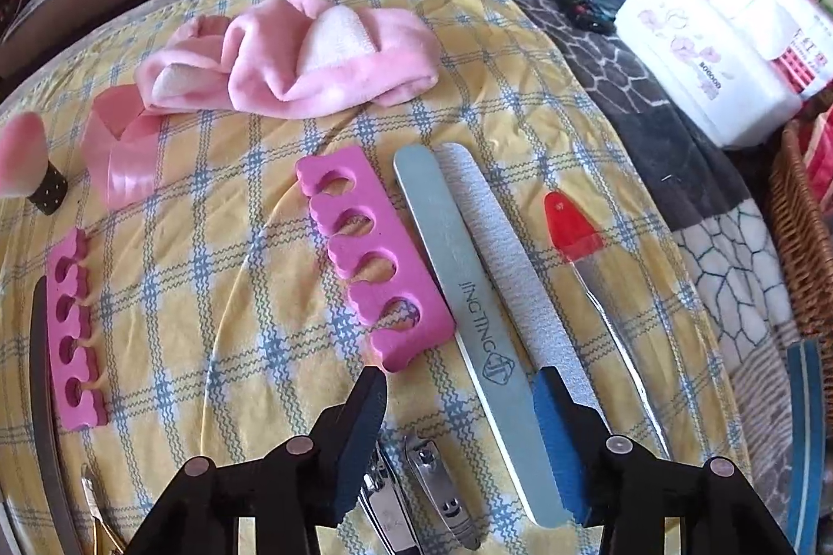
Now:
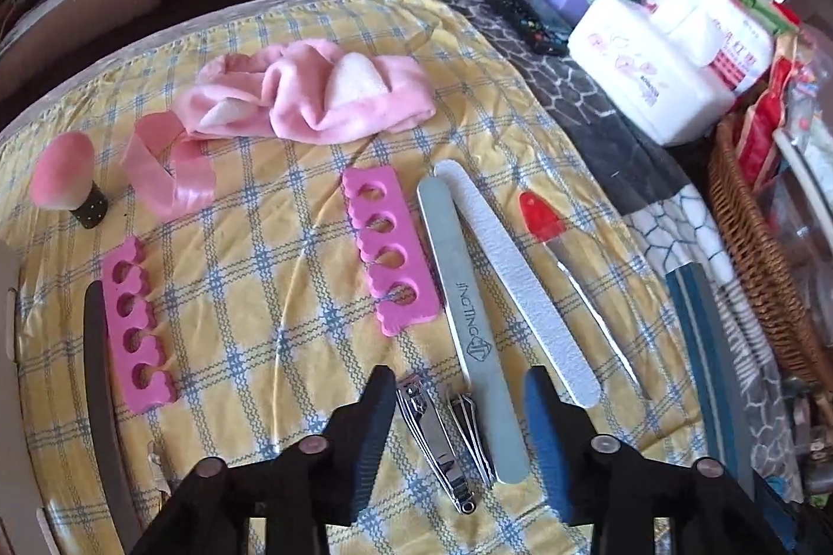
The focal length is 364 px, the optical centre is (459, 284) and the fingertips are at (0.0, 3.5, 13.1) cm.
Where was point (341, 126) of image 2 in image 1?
[314, 95]
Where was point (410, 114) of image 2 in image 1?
[402, 80]
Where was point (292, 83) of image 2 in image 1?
[253, 42]
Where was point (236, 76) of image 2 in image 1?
[209, 39]
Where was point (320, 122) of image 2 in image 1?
[289, 91]
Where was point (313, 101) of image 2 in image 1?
[281, 64]
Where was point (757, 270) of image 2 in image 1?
[819, 313]
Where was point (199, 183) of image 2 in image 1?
[140, 168]
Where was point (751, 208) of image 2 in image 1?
[824, 237]
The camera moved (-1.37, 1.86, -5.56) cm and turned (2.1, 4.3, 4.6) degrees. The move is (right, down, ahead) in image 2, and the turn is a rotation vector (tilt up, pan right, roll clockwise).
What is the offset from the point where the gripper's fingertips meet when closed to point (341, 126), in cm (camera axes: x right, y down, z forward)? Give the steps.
Same point in image 1: (314, 95)
Lens distortion: too large to triangulate
Depth ≈ 19.3 cm
Right of the camera ≈ -7.0 cm
Down from the camera ≈ -9.4 cm
Offset = (right, down, depth) − fingertips = (-7.0, -9.4, 19.3) − (0.0, 3.5, 13.1) = (-7.0, -12.9, 6.2) cm
Between the fingers? no
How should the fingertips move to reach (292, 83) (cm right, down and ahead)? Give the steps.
Same point in image 1: (253, 42)
Lens distortion: too large to triangulate
Depth ≈ 16.5 cm
Right of the camera ≈ -9.4 cm
Down from the camera ≈ -11.3 cm
Offset = (right, down, depth) − fingertips = (-9.4, -11.3, 16.5) − (0.0, 3.5, 13.1) = (-9.4, -14.8, 3.4) cm
Between the fingers? no
